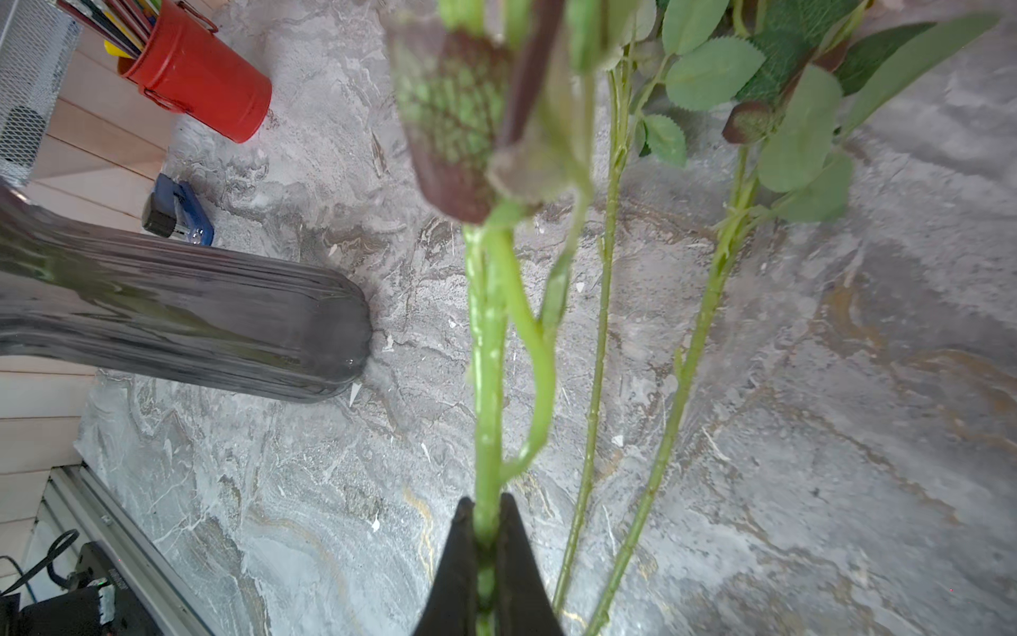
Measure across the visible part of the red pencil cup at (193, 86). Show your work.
Actual size ≈ 9.5 cm
Opposite edges: (175, 112), (225, 44)
Size in pixels = √((225 − 175)² + (112 − 44)²) = 84 px
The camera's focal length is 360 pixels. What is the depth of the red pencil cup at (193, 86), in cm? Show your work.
Distance = focal length × actual size / size in pixels = 360 × 9.5 / 84 = 40.7 cm
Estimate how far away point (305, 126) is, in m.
0.411
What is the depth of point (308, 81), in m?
0.427
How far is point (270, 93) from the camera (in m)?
0.463
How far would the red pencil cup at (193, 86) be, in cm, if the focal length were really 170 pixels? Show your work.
Distance = focal length × actual size / size in pixels = 170 × 9.5 / 84 = 19.2 cm
